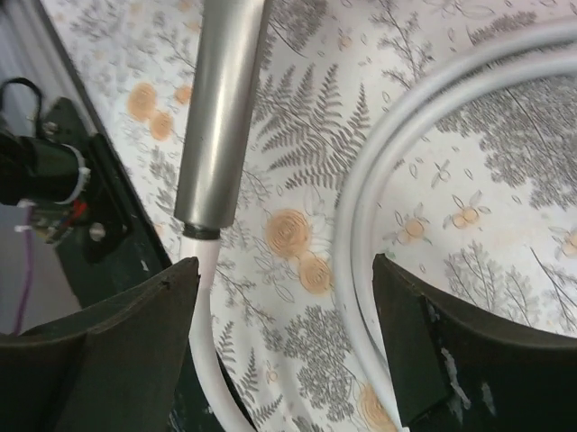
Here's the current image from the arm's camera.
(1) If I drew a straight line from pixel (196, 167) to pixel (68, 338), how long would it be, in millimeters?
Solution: 122 mm.
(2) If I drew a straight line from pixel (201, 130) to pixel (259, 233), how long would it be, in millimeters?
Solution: 137 mm.
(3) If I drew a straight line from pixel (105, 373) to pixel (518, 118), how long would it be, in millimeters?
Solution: 260 mm.
